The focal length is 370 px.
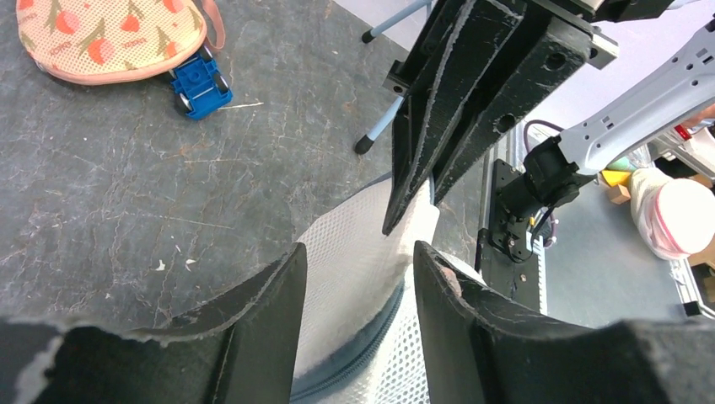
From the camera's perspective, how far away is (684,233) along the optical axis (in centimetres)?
73.8

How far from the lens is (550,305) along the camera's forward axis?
0.553 meters

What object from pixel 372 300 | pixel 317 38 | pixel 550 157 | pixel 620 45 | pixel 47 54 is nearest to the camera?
pixel 372 300

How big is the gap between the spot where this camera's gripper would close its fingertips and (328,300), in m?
0.031

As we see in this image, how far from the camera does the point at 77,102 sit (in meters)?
0.377

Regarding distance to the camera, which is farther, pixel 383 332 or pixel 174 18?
pixel 174 18

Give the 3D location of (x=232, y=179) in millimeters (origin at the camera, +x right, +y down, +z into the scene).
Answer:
(-149, -27, 415)

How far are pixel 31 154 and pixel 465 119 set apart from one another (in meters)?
0.389

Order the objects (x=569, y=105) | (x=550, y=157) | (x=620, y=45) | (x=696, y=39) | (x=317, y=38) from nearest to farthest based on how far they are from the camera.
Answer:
(x=696, y=39) < (x=550, y=157) < (x=317, y=38) < (x=620, y=45) < (x=569, y=105)

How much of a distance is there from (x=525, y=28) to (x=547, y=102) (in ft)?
2.440

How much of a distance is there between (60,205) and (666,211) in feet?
3.246

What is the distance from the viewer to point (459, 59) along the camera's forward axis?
0.512ft

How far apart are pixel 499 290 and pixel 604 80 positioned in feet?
1.708

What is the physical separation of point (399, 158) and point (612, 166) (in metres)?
0.892

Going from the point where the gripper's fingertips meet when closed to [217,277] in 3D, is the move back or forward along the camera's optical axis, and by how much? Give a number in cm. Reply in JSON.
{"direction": "forward", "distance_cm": 20.6}

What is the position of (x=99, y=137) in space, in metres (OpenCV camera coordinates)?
(-0.270, -0.067, 0.369)

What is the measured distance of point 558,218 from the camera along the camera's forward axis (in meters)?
0.684

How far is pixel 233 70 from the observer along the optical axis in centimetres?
49.9

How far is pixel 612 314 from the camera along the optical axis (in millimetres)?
612

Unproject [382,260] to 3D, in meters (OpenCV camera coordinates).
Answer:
(0.008, 0.025, 0.157)

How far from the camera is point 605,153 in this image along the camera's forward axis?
46.7 cm

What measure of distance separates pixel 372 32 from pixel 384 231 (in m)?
0.582

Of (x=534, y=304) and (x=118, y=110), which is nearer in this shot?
(x=118, y=110)

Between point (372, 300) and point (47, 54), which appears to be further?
point (47, 54)

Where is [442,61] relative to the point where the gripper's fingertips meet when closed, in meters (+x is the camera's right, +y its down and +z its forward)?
(0.038, -0.082, 0.015)

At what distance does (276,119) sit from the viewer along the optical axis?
489 mm

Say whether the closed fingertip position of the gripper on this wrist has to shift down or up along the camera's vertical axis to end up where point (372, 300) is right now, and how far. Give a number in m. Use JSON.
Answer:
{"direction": "down", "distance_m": 0.020}
